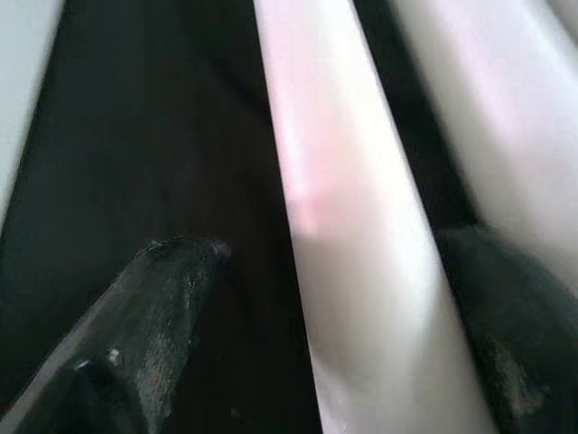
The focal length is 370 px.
Q: How far away does the surface at (60, 212) sit from the point where this was shot in centimeters?
A: 12.3 cm.
Q: How far away from the viewer does the surface at (520, 98) sit in centimeters?
A: 9.0 cm.
Q: Is the surface at (514, 73) in excess of 20 cm from the lens?
A: No.
Q: Which lies at a shorter distance from the camera: the surface at (413, 413) or the surface at (6, 212)?
A: The surface at (413, 413).
Q: please estimate depth for the surface at (356, 253)
In centimeters, please.
A: 8.3 cm.
Q: How far is the surface at (356, 253) away from the surface at (514, 73) in centimeters?
A: 6.2 cm.
Q: Please tell me the depth of the surface at (316, 240) as seen from the camera. In centimeters, please.
A: 8.9 cm.
